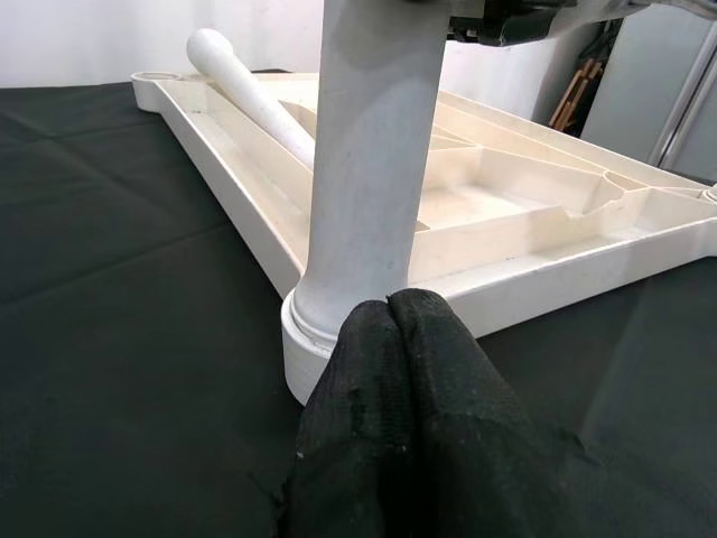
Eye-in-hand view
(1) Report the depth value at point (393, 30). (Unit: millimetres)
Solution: 114 millimetres
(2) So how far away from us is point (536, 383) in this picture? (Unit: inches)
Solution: 8.0 inches
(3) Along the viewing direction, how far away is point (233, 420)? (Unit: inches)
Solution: 6.7 inches
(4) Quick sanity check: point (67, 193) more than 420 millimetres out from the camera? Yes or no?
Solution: no
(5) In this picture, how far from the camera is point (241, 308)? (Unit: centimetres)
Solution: 22.4 centimetres
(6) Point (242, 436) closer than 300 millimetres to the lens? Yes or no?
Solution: yes
